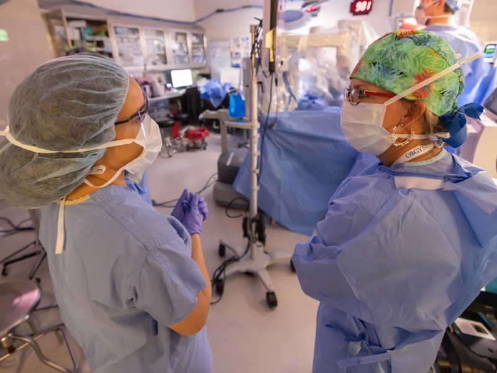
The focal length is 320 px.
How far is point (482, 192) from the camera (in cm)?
63.7
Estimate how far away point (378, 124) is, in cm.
75.6
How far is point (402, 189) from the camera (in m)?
0.69
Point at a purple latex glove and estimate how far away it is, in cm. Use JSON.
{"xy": [192, 215], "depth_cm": 91.9}
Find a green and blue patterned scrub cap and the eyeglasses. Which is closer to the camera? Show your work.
Green and blue patterned scrub cap: pixel (413, 68), depth ≈ 67.7 cm
Eyeglasses: pixel (361, 94), depth ≈ 77.7 cm
Depths: 67.7 < 77.7
Answer: green and blue patterned scrub cap
